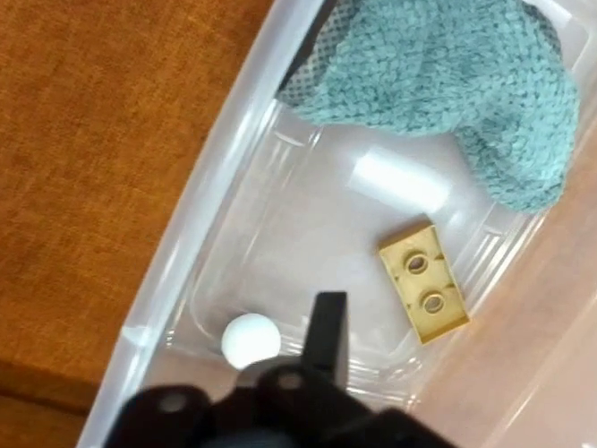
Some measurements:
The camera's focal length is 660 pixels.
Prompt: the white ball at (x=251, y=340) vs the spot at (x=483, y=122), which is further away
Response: white ball at (x=251, y=340)

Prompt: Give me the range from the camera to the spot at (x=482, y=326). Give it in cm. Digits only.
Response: 44.6

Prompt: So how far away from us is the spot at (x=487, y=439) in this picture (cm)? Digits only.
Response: 41.9

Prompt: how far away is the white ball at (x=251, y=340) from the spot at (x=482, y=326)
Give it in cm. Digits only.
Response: 15.9

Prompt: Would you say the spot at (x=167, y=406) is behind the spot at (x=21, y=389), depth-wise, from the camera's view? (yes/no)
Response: No

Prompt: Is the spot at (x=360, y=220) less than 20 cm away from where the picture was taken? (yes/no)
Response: No

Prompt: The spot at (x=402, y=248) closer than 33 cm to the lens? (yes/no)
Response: No

